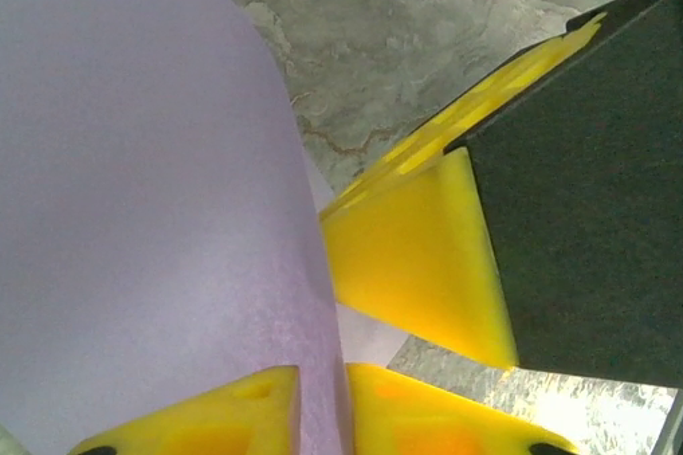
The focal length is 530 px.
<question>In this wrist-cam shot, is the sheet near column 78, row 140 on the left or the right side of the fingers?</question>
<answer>Left.</answer>
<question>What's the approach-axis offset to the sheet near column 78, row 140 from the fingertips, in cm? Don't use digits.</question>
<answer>Four centimetres.</answer>
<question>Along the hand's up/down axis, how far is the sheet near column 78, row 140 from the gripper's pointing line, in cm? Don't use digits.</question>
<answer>Up: three centimetres.</answer>
